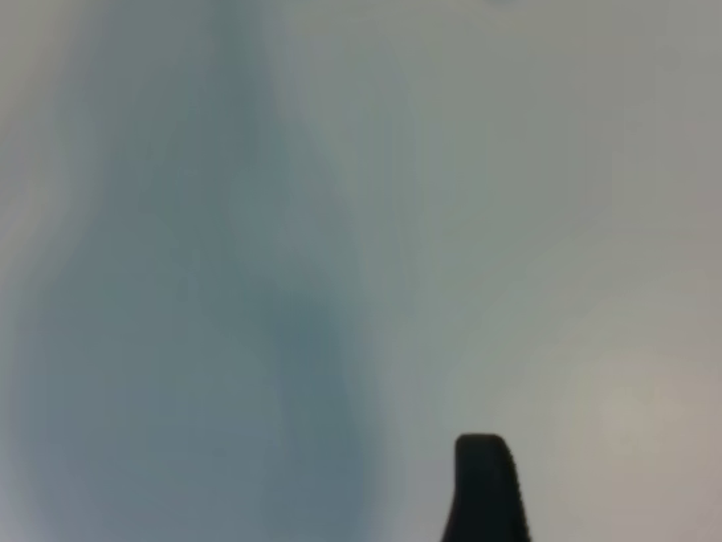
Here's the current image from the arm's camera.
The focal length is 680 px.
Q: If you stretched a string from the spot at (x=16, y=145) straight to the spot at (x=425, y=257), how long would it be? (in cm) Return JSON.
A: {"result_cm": 21.3}
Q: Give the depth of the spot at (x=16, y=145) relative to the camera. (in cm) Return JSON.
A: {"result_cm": 34.6}
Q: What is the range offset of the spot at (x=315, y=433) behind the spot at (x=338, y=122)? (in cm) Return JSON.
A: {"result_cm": 6.5}
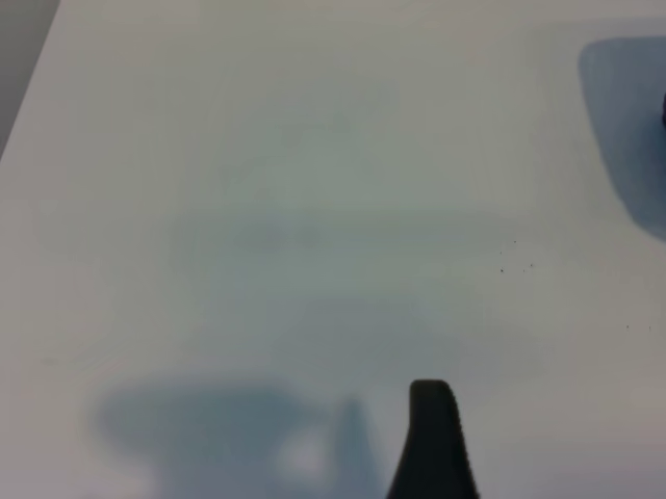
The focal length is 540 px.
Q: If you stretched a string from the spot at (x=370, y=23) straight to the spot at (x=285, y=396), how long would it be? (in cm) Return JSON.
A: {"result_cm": 42.6}
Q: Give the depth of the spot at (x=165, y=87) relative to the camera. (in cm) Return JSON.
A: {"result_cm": 56.3}
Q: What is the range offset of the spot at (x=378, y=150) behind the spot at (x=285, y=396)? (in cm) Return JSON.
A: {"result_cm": 12.1}
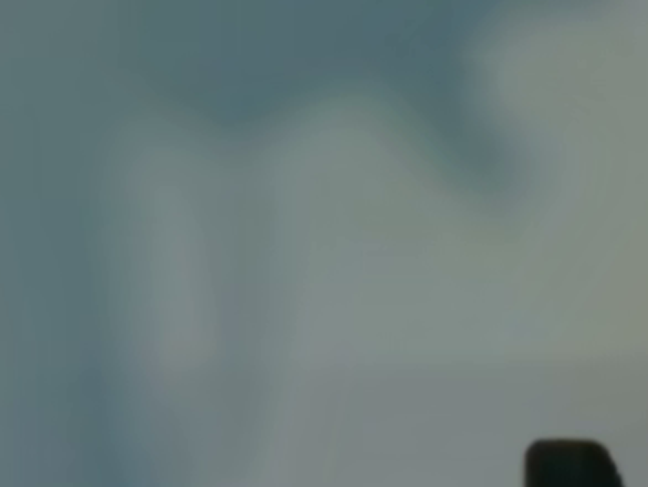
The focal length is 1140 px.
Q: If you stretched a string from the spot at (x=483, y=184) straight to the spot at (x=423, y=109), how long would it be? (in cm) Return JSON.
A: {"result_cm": 3.2}
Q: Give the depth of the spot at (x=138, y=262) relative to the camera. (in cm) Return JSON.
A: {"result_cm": 39.4}
